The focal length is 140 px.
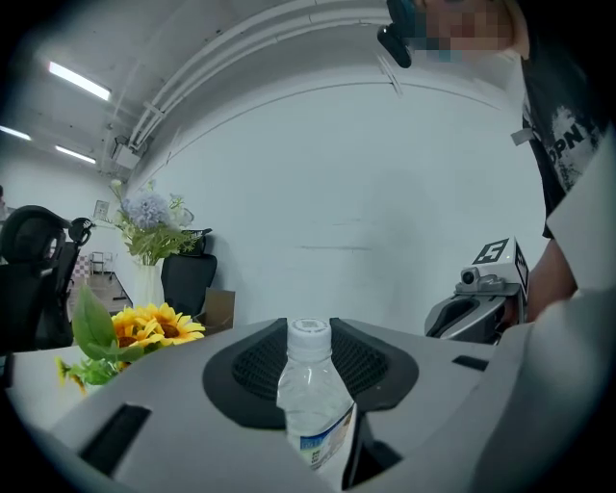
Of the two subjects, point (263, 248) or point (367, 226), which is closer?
point (367, 226)

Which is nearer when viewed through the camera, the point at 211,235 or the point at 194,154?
the point at 211,235

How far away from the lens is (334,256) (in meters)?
0.575

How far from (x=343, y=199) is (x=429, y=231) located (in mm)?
378

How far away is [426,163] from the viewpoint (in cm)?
49.1

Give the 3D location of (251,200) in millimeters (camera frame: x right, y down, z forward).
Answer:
(-302, -253, 738)

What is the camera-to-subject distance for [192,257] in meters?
0.693

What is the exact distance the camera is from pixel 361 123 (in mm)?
597

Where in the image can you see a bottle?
[313, 397]

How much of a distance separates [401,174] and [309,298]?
66.6cm

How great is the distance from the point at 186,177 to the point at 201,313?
1.391 m

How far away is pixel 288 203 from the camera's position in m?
0.666

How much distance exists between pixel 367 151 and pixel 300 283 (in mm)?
675

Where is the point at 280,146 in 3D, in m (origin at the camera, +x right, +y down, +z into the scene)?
(-0.153, -0.574, 0.724)

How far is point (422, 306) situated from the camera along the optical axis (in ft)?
1.482

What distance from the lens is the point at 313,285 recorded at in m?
0.589

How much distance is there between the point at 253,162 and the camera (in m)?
0.771

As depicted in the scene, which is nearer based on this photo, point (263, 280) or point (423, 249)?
point (423, 249)
